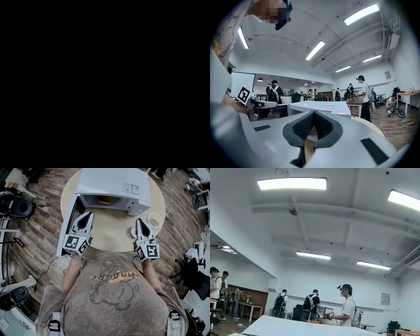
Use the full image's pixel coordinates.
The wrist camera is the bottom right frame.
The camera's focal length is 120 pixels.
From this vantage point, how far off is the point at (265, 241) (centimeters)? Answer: 421.3 centimeters
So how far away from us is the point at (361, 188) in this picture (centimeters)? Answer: 234.0 centimeters
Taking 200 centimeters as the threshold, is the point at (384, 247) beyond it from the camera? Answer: yep
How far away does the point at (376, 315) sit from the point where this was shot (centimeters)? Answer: 382.6 centimeters
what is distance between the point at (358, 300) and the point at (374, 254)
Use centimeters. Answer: 203.6 centimeters
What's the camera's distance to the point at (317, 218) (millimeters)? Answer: 3395 millimeters
